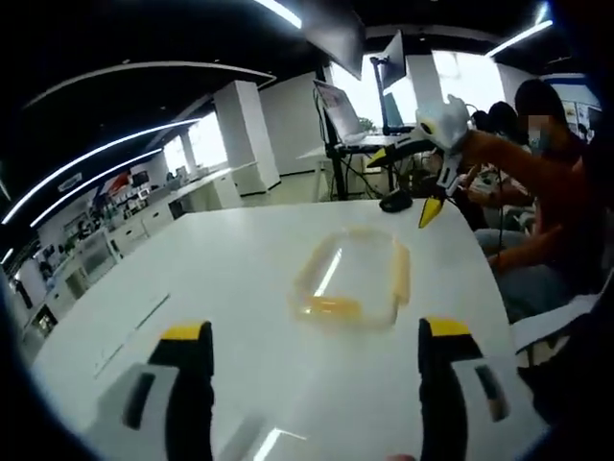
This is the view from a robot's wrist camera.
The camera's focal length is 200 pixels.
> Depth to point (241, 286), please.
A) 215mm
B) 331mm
B) 331mm
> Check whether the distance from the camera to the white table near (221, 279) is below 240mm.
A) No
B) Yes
A) No
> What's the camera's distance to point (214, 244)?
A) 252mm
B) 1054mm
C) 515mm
C) 515mm
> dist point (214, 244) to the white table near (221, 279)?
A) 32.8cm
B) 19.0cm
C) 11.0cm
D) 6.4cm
B) 19.0cm
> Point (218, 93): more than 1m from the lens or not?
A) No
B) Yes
B) Yes
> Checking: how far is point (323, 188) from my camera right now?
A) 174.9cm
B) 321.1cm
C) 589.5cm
B) 321.1cm
